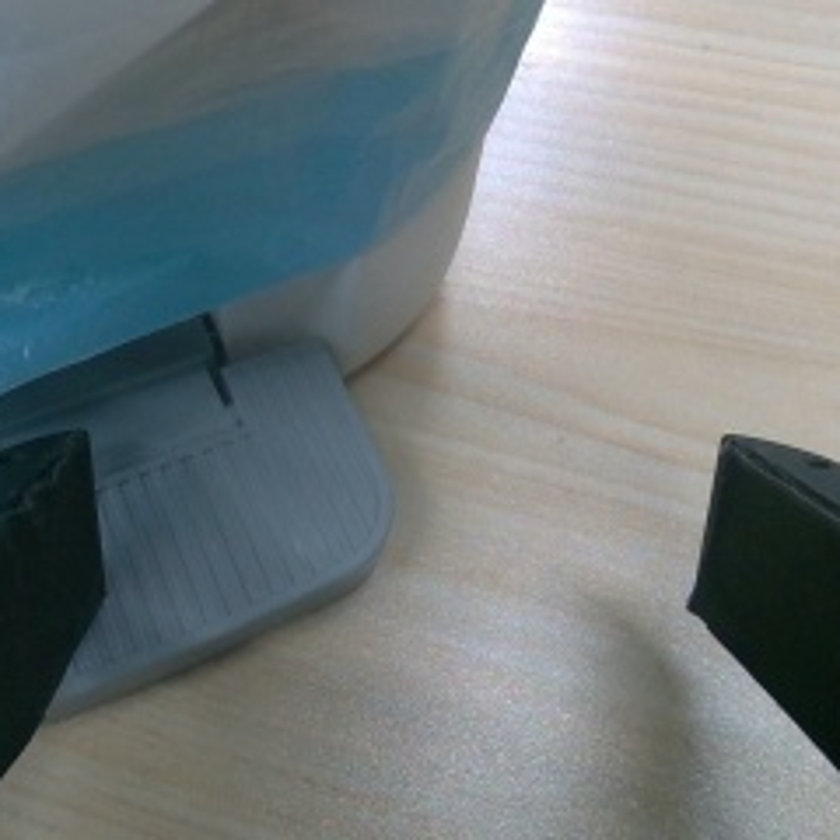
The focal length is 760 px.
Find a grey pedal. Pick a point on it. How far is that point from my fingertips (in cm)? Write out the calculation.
Where the fingertips would meet: pixel (391, 463), depth ≈ 11.2 cm
Grey pedal: pixel (239, 509), depth ≈ 11.3 cm
Ahead = object depth - fingertip depth = 11.3 - 11.2 = 0.1 cm
Right of the fingertips ≈ -2.2 cm
Down from the fingertips ≈ 0.7 cm
Distance = sqrt(ahead^2 + right^2 + down^2) = sqrt(0.1^2 + (-2.2)^2 + 0.7^2) = 2.3 cm
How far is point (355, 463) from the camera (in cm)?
11.4
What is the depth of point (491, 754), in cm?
10.3
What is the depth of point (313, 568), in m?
0.109
